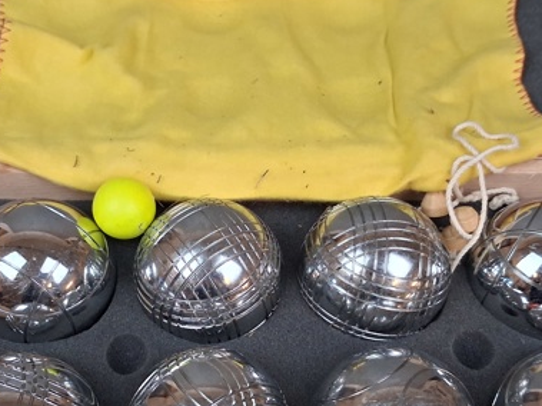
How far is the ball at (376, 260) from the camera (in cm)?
43.5
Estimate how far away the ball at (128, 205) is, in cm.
43.9
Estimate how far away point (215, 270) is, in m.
0.40
